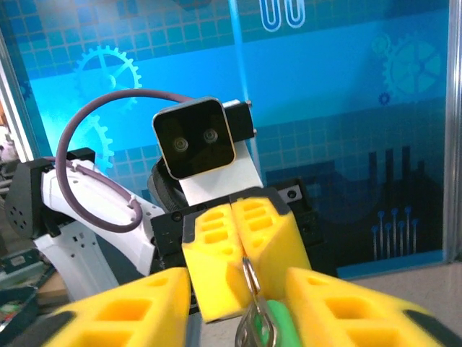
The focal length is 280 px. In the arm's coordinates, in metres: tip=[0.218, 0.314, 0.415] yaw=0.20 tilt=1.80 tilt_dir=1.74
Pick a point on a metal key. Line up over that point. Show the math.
Metal key: pixel (247, 334)
Spot straight below the gripper: (237, 292)
Gap right in the image ≈ 0.002 m
Gap up in the image ≈ -0.007 m
Image right, in the arm's axes = (cos(yaw), sin(yaw)) = (cos(0.20), sin(0.20)) = (0.980, 0.199)
Image up, in the arm's axes = (-sin(yaw), cos(yaw)) = (-0.199, 0.980)
Move = gap right · image right + gap up · image up = 0.002 · (0.980, 0.199) + (-0.007) · (-0.199, 0.980) = (0.003, -0.006) m
Goal = tip + move = (0.218, 0.314) + (0.003, -0.006) = (0.221, 0.308) m
Distance to move = √(0.003² + (-0.006)²) = 0.007 m
Lined up to begin with (within 0.02 m)? 0.007 < 0.02, so yes
